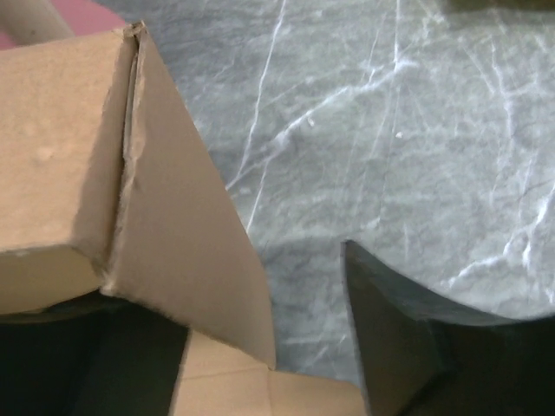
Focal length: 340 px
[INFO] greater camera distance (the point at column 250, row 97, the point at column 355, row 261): The point at column 250, row 97.
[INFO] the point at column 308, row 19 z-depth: 332mm.
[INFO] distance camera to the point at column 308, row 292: 254mm.
